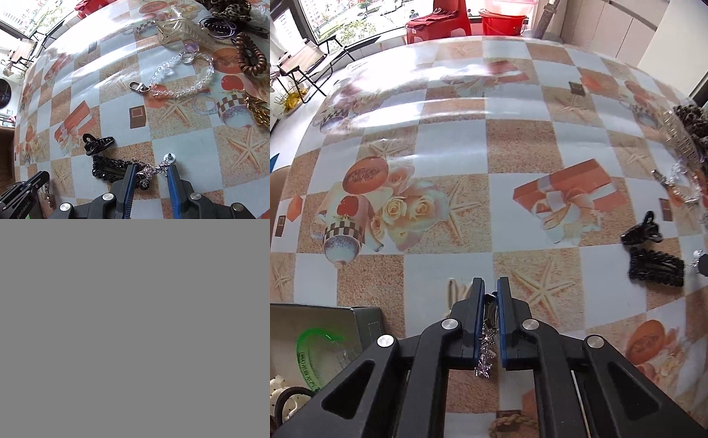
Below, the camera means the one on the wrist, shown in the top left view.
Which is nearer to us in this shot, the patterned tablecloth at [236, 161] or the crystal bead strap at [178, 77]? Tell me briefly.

The patterned tablecloth, by the look of it.

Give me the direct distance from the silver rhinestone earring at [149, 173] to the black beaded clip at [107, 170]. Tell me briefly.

approx 5.3 centimeters

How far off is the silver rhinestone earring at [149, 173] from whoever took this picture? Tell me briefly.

Roughly 13.4 centimeters.

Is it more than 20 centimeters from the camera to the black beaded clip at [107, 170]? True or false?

False

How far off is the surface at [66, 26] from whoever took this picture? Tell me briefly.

The surface at [66, 26] sits about 154.3 centimeters away.

